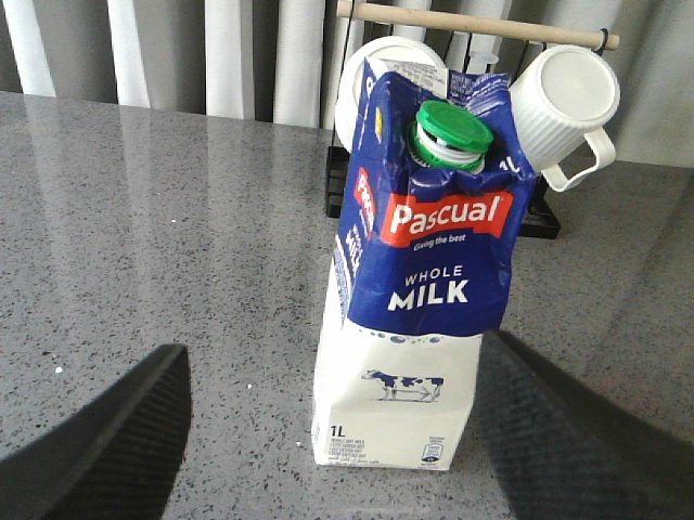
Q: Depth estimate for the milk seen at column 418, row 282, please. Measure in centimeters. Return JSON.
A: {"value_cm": 21}
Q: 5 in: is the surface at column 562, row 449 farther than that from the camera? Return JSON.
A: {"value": false}
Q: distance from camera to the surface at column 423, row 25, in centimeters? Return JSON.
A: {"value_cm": 46}
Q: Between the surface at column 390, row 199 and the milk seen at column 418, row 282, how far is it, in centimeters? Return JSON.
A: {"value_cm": 4}
